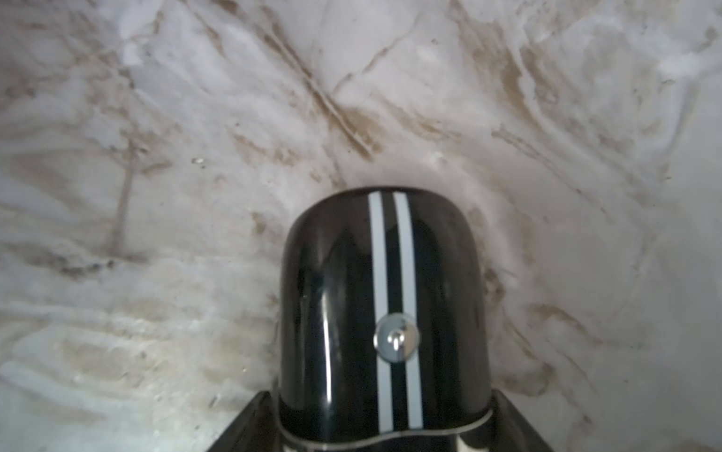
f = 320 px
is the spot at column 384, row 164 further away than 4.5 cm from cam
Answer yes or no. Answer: yes
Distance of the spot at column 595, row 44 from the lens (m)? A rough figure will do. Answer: about 0.12 m
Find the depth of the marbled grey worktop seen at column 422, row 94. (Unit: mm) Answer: about 111 mm
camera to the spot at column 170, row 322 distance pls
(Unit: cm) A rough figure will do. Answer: about 10 cm
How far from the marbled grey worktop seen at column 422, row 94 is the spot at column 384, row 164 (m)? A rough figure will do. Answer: about 0.03 m
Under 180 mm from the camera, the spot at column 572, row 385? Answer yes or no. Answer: yes
